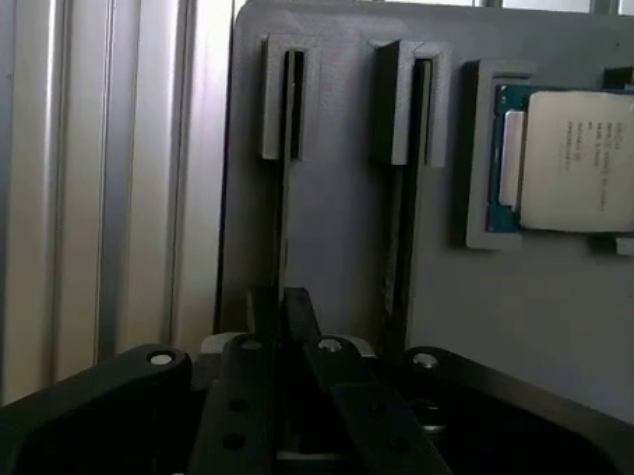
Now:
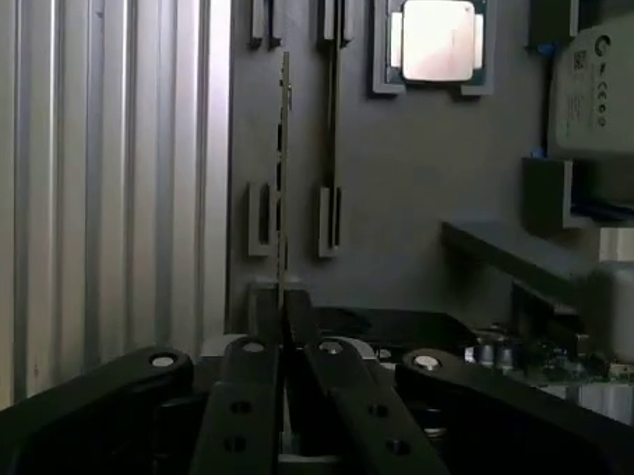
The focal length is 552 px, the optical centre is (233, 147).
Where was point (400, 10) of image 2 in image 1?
[520, 108]
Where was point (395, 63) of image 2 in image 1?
[507, 199]
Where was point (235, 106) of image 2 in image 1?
[227, 248]
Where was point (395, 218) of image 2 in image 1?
hidden
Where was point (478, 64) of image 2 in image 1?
out of view
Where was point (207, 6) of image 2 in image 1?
[187, 76]
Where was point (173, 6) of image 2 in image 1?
[130, 73]
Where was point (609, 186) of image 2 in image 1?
out of view
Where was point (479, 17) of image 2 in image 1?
out of view
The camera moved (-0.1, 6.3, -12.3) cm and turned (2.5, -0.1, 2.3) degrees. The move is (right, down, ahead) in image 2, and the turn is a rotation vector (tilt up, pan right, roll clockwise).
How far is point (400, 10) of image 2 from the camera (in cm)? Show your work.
Same point in image 1: (520, 108)
Lens distortion: small
With the camera's turn undone = (520, 108) rotated by (-2.5, 0.1, -2.3) degrees = (519, 121)
Parallax in x = 519 − 400 = 119 px
Pixels from centre = 519 − 233 = 286 px
Depth = (focal length × move right − pixels from centre × move ahead) ÷ parallax = (552 × (-0.1) − 286 × (-12.3)) ÷ 119 = (-55.2 − (-3517.8)) ÷ 119 = 3462.6 ÷ 119 = 29.1 cm
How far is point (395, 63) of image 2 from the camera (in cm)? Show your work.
Same point in image 1: (507, 199)
Lens distortion: small
With the camera's turn undone = (507, 199) rotated by (-2.5, 0.1, -2.3) degrees = (512, 212)
Parallax in y = 212 − 63 = 149 px
Pixels from centre = 212 − 147 = 65 px
Depth = (focal length × move down − pixels from centre × move ahead) ÷ parallax = (552 × 6.3 − 65 × (-12.3)) ÷ 149 = (3477.6 − (-799.5)) ÷ 149 = 4277.1 ÷ 149 = 28.7 cm
